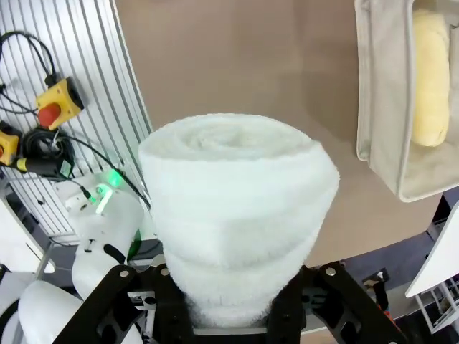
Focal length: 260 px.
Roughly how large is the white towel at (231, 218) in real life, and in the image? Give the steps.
Physical span: about 6.1 cm
Endpoints: (158, 234), (333, 197)
Span in the image = sqrt((333 - 158)^2 + (234 - 197)^2) = 179 px
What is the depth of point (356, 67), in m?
0.33
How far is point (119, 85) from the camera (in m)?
0.44
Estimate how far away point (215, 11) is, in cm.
27.9
